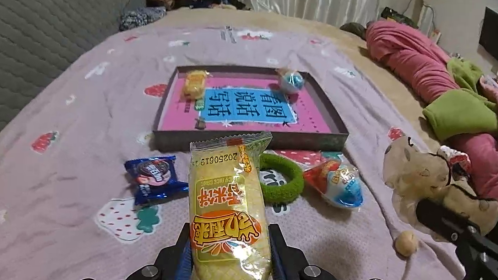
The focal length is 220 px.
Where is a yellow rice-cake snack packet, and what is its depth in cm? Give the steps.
Location: (229, 243)
Opposite edges: (190, 221), (266, 220)
Size in pixels = √((266 − 190)² + (221 − 220)²) = 76 px
Physical size ≈ 3.7 cm
Depth = focal length × physical size / size in pixels = 220 × 3.7 / 76 = 10.7 cm
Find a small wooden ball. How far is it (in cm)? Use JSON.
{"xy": [407, 242], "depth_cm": 20.0}
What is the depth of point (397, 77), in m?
0.684
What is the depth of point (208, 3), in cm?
142.7
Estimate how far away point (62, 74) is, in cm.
46.9
